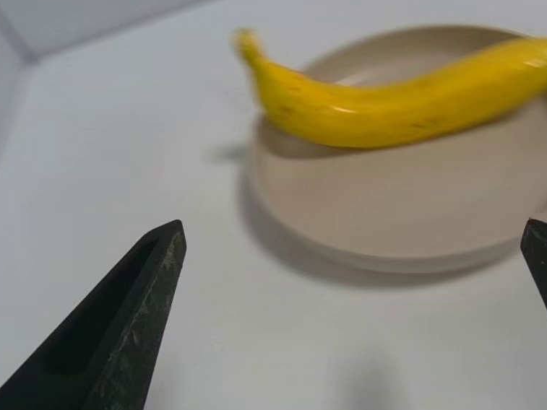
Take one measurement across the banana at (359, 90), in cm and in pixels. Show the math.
Real size ≈ 17.3 cm
Endpoints: (254, 88), (538, 95)
Apparent size = √((538 - 254)² + (95 - 88)²) = 284 px
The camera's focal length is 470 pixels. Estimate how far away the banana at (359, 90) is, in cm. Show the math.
Depth = focal length · real size / apparent size = 470 · 17.3 / 284 = 28.6 cm
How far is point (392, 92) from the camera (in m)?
0.288
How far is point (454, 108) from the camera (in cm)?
28.3
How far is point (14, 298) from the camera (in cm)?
31.8
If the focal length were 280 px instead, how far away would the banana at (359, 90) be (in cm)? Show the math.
Depth = focal length · real size / apparent size = 280 · 17.3 / 284 = 17.1 cm
